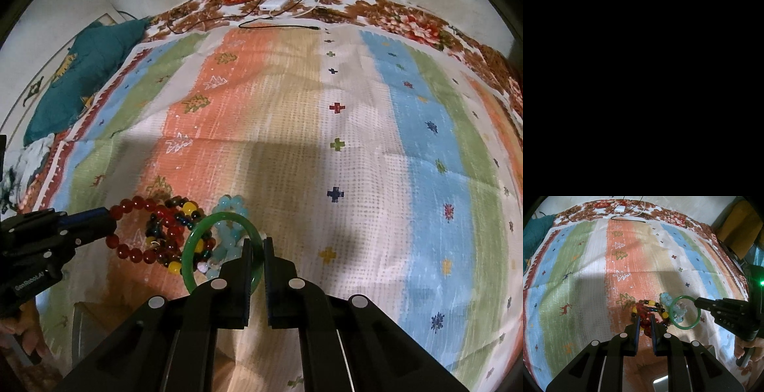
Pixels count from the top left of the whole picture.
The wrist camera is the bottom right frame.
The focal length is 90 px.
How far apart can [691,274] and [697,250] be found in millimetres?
265

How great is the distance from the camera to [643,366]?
143 mm

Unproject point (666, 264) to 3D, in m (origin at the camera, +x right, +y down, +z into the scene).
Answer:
(0.067, -0.100, 0.280)

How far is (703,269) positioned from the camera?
0.341 m

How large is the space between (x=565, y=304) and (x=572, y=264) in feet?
0.385

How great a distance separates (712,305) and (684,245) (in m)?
0.385

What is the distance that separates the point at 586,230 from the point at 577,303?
0.343 m

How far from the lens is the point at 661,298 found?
22.1cm

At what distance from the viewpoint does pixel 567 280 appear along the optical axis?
0.157 metres

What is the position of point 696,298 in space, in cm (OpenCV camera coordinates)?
(15.9, 0.8, 25.6)

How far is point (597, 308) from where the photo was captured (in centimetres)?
17.0

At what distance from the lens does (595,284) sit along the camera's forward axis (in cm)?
19.0

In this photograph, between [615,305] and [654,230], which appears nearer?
[615,305]

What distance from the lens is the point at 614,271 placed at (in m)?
0.218

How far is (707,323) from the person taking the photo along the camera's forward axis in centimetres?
22.4

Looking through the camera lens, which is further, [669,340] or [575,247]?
[575,247]

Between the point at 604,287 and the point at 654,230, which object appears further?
the point at 654,230
